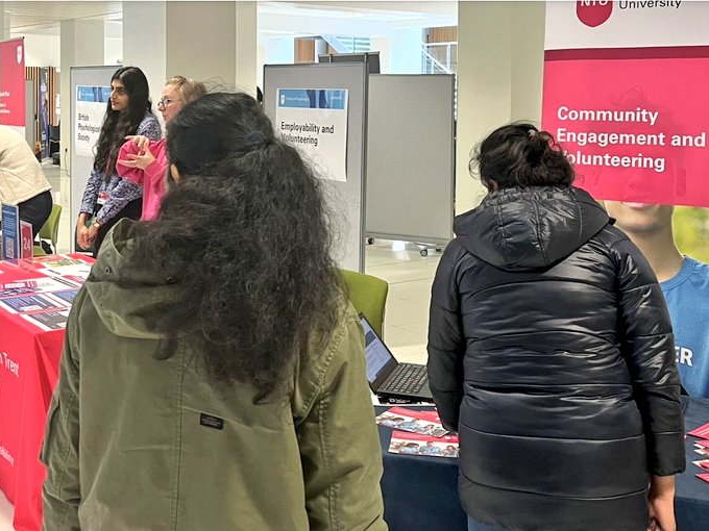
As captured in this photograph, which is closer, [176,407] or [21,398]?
[176,407]

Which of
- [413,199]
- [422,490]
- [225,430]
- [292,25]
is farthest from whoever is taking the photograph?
[292,25]

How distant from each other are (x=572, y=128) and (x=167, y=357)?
2309mm

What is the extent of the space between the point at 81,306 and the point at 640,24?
2.36m

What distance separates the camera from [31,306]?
11.3 feet

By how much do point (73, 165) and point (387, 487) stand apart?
4.66 meters

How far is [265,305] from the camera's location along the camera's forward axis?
1.22 meters

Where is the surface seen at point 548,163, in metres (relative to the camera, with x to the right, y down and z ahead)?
(0.43, -0.22, 2.08)

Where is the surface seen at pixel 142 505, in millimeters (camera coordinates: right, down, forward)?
(-299, 338, 1308)

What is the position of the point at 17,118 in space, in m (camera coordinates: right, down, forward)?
(-2.60, -1.14, 7.12)

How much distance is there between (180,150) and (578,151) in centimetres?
219

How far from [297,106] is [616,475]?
2678 mm

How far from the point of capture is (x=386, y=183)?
9.43 m

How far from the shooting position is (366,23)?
60.4ft

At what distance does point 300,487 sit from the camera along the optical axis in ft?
4.29

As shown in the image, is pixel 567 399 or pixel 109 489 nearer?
pixel 109 489

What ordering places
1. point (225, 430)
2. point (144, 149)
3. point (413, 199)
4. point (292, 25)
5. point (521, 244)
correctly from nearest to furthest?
point (225, 430), point (521, 244), point (144, 149), point (413, 199), point (292, 25)

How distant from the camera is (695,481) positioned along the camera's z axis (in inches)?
88.9

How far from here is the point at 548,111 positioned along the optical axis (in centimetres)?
330

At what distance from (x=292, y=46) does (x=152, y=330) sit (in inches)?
861

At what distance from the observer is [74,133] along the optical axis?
253 inches

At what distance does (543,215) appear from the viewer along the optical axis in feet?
6.50
